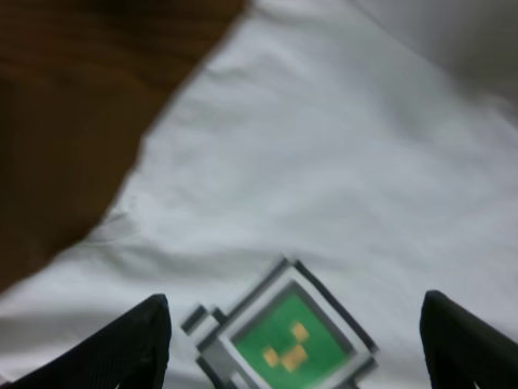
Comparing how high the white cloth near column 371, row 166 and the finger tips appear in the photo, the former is higher.
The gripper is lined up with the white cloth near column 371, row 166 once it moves 43 mm right and 4 mm up.
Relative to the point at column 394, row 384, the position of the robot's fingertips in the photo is higher.
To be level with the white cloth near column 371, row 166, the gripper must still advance 109 mm.
